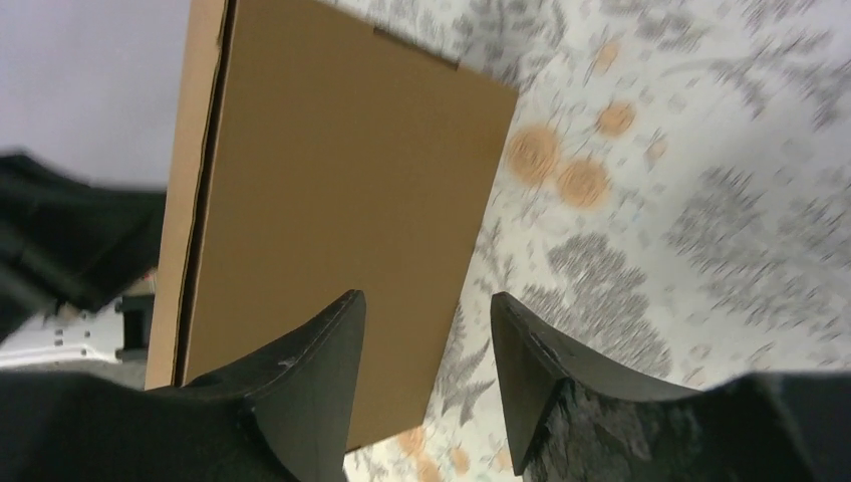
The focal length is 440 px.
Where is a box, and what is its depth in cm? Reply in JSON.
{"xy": [341, 133], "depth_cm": 20.7}
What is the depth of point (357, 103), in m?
0.208
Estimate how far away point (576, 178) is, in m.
0.255
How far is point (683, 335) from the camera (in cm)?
21.2
